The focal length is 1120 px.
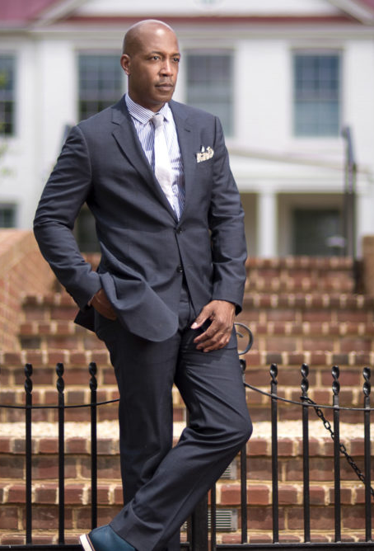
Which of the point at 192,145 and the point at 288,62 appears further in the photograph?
the point at 288,62

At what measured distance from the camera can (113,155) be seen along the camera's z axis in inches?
148

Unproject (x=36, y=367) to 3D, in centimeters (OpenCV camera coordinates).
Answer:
(-87, 53, 653)

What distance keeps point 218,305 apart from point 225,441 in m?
0.44

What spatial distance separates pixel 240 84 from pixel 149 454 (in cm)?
1864

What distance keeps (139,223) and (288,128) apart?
1850 cm

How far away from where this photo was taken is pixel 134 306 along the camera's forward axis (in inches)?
141

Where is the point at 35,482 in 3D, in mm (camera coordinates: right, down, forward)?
(-695, 946, 5205)

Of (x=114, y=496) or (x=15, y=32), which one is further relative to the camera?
(x=15, y=32)

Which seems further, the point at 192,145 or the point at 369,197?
the point at 369,197

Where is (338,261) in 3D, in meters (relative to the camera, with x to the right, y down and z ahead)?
(1.35, -0.13, 10.03)

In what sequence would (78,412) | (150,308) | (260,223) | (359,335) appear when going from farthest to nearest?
(260,223)
(359,335)
(78,412)
(150,308)

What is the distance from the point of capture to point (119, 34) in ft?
71.7

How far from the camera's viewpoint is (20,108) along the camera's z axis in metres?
22.3

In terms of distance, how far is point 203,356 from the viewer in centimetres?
371

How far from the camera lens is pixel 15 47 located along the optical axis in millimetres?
22164

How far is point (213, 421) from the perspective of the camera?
12.0ft

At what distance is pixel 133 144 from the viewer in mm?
3769

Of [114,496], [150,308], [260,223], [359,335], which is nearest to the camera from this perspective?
[150,308]

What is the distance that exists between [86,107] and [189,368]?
61.5ft

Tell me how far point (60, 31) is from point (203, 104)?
10.3 ft

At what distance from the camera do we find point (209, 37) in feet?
71.7

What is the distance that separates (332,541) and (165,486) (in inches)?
38.6
